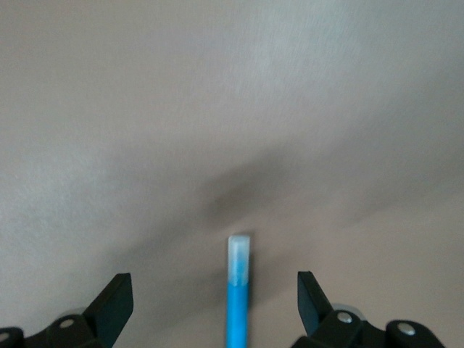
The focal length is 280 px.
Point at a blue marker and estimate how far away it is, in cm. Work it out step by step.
Location: (239, 243)
Endpoints: (228, 291), (247, 291)
Size in the image = 247 - 228 = 19 px
True size ~ 1.5 cm
Distance = focal length * true size / size in the image = 280 * 1.5 / 19 = 22.1 cm
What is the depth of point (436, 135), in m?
0.196
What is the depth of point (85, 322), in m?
0.106
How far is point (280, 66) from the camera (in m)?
0.187
